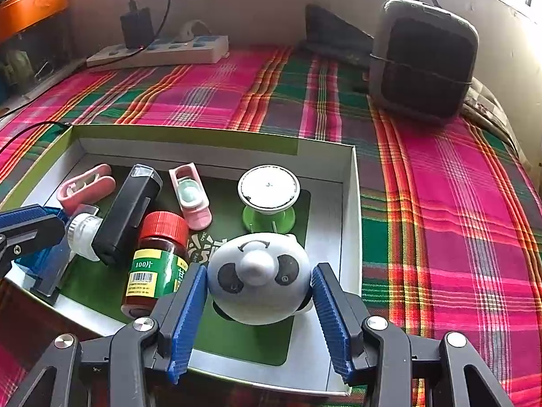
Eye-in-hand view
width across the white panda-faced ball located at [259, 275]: 4.4 centimetres
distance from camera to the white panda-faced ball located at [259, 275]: 10.9 centimetres
